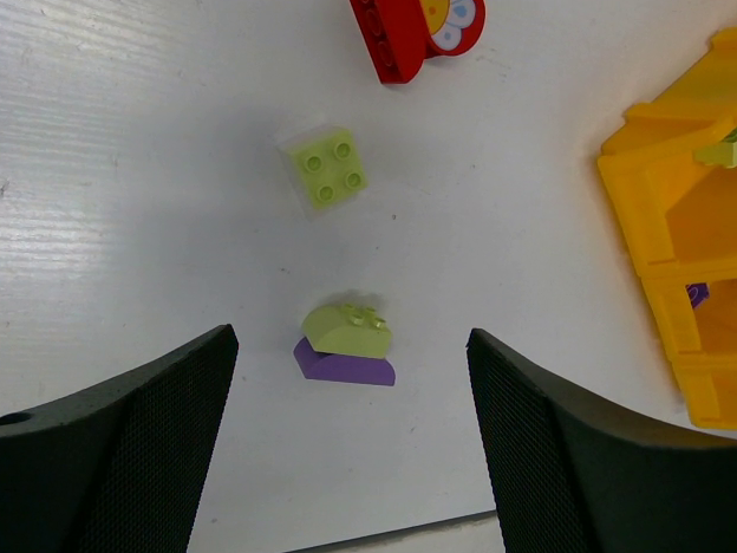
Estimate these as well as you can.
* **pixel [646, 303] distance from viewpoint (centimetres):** 43
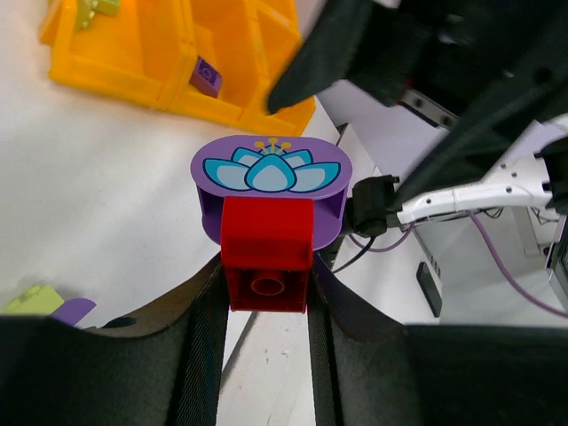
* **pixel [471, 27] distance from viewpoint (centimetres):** 17
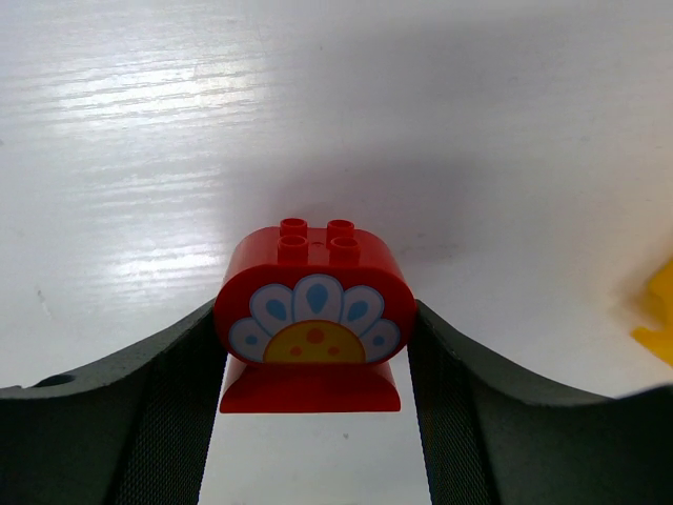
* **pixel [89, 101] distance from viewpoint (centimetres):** 16
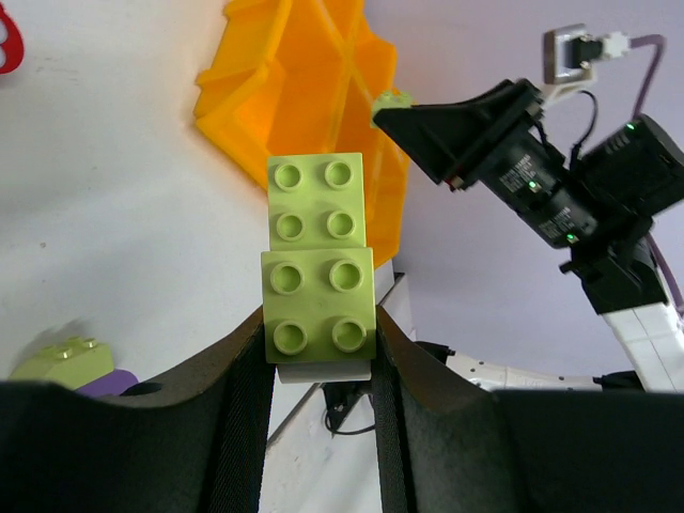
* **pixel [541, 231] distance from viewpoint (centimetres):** 37
